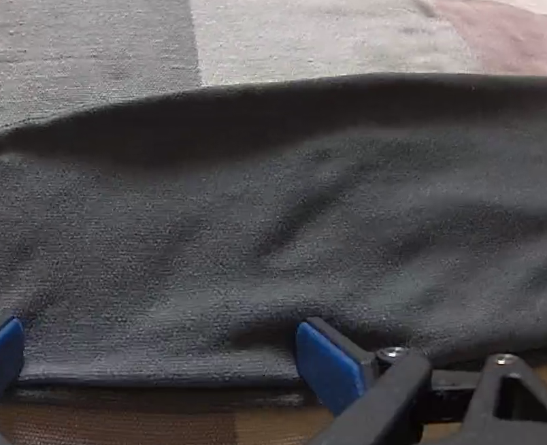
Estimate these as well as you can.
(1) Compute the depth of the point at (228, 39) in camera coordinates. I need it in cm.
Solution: about 25.0 centimeters
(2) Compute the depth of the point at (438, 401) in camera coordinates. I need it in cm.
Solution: about 9.8 centimeters
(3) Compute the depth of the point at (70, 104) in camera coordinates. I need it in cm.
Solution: about 20.6 centimeters
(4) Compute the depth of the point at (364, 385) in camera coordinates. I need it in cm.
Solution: about 10.4 centimeters
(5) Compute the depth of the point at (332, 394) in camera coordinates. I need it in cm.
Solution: about 12.1 centimeters
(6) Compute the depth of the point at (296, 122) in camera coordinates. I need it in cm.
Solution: about 20.7 centimeters
